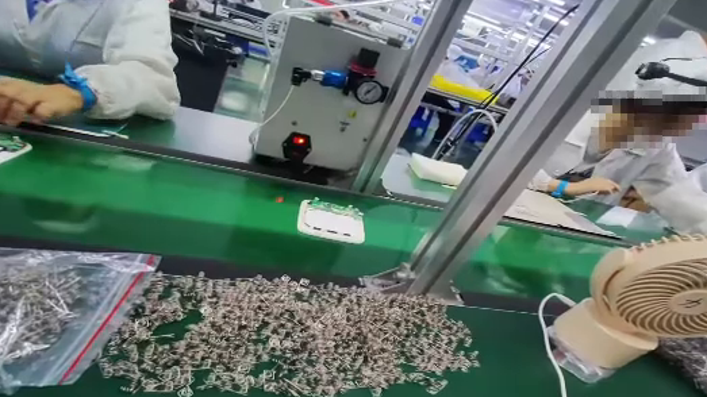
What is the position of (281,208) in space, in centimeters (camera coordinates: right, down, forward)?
(-13.0, 2.8, 79.9)

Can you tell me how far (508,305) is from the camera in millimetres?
517

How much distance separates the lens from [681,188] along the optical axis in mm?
1276

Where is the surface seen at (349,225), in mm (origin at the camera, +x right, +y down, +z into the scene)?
(-5, 52, 602)

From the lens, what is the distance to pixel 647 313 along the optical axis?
1.273 ft

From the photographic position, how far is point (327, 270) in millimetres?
850

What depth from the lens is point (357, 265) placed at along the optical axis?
2.765ft

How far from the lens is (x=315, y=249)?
82.9 centimetres

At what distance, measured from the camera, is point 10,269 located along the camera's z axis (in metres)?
0.323

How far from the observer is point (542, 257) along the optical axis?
4.652 ft

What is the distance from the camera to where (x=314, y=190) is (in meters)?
0.780
